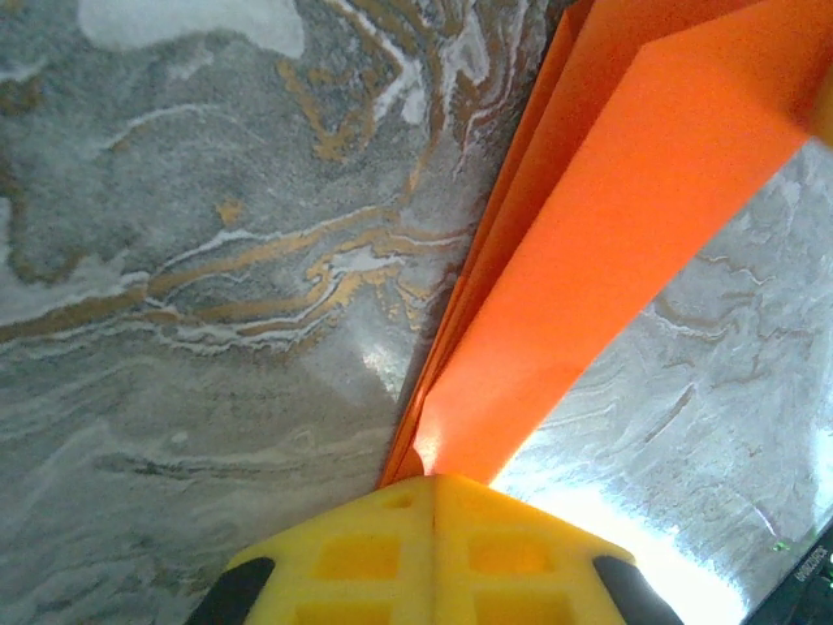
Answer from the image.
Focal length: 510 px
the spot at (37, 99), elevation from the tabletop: 0 millimetres
